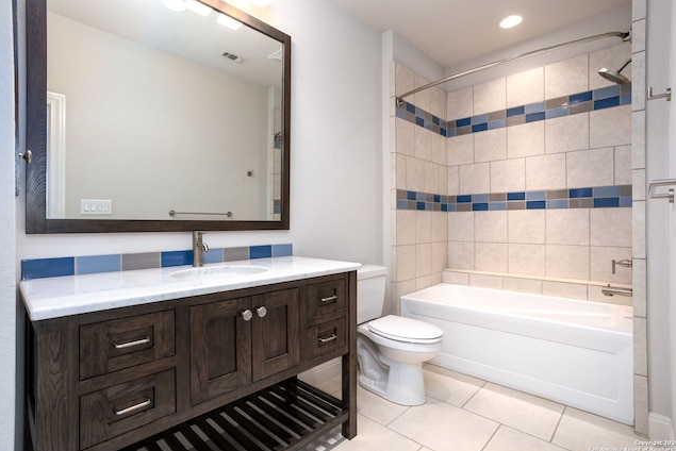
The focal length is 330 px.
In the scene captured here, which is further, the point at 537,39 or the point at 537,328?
the point at 537,39

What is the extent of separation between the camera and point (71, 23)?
128 centimetres

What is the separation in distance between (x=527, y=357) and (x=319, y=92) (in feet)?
7.10

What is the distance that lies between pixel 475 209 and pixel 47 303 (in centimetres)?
313

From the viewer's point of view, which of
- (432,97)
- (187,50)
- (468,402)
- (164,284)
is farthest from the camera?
(432,97)

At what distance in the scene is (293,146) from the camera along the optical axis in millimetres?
2035

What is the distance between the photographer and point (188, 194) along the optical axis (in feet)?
5.27

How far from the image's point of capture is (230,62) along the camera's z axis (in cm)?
177

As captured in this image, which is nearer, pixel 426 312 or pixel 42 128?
pixel 42 128

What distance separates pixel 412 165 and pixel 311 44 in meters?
1.23

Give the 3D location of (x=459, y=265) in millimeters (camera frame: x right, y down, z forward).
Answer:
(1192, 391, 3268)

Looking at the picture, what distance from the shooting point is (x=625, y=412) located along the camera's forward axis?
5.80 ft

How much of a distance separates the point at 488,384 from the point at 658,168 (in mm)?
1577

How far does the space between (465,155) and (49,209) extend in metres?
3.11

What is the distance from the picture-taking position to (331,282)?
4.99 ft

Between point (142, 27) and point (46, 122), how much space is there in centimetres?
59

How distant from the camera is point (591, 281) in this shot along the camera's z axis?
2.54 m

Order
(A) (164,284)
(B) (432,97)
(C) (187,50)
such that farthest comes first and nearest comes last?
(B) (432,97)
(C) (187,50)
(A) (164,284)

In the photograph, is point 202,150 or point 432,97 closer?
point 202,150

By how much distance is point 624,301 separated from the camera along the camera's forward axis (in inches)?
90.7

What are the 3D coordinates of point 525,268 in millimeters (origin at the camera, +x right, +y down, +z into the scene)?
(1623, 373, 2883)

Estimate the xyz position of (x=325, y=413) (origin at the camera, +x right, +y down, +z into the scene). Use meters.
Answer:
(-0.06, 0.94, 1.66)

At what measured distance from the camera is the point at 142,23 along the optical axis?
1.46 m
